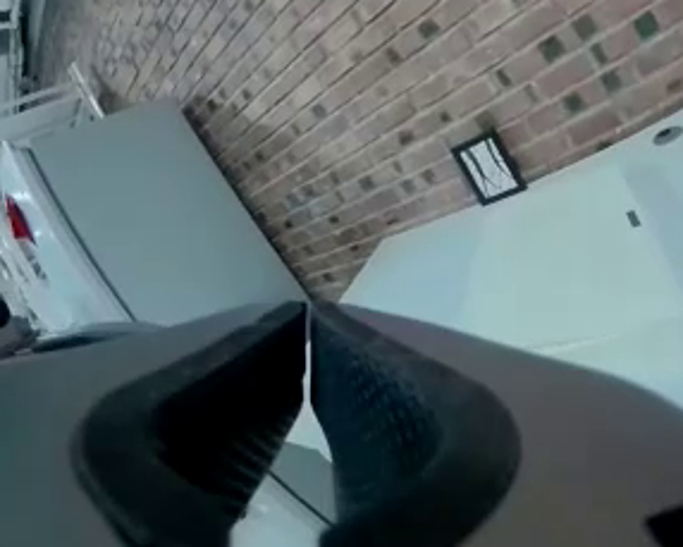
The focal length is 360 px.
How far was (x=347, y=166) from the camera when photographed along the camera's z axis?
0.955 meters

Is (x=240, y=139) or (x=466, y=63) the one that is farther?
(x=240, y=139)

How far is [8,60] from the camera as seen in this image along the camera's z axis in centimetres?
139.1

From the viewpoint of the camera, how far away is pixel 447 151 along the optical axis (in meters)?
0.798

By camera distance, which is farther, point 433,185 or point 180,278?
point 180,278

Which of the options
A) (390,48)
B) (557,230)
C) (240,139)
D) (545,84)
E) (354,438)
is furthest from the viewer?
(240,139)

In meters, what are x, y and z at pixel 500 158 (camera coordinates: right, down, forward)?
(0.349, -0.227, 0.730)

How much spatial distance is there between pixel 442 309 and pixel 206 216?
0.760 meters

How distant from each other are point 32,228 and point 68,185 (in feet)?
0.681

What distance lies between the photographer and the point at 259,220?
1.287 metres

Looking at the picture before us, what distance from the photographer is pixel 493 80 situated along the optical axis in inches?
25.37

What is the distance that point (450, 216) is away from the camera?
905 millimetres

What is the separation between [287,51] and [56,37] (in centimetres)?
158.2

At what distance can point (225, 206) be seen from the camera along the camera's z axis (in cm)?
112.0

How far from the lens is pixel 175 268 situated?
975 mm

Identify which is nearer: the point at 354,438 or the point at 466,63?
the point at 354,438

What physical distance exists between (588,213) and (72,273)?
1080 millimetres

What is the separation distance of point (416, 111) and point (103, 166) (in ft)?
2.769

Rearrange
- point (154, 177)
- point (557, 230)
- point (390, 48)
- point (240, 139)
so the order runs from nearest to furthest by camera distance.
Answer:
point (557, 230)
point (390, 48)
point (154, 177)
point (240, 139)

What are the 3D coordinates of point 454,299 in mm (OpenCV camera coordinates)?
(192, 50, 639)

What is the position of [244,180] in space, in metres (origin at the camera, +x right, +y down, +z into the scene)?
(-0.334, -0.307, 1.195)

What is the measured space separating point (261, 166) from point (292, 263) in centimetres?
39.2

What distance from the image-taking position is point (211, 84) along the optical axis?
3.254 feet
